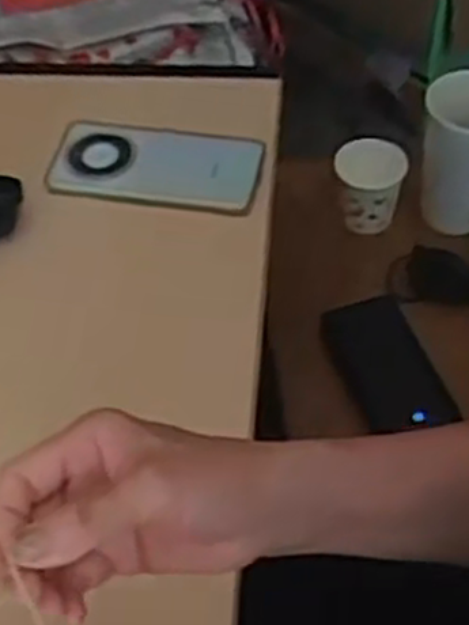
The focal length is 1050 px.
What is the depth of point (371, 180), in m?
1.023
